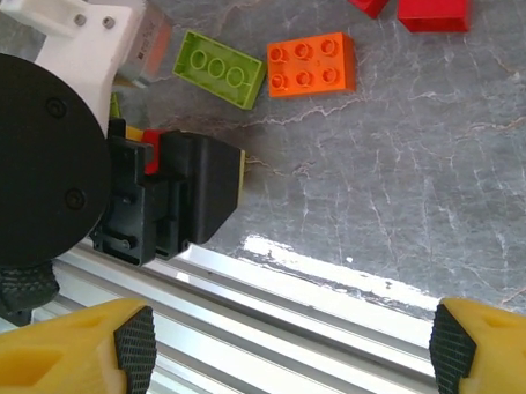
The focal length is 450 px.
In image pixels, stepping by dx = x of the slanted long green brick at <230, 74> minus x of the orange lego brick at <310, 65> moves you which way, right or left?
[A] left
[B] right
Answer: [A]
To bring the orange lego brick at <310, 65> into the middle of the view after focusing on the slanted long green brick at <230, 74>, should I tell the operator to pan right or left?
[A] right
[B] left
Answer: [A]
